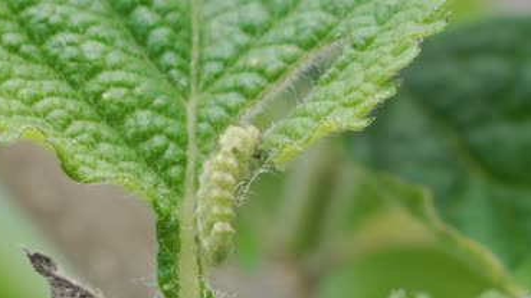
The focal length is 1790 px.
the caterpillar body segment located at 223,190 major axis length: 12 mm
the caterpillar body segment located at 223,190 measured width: 3 mm
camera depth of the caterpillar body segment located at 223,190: 156 mm
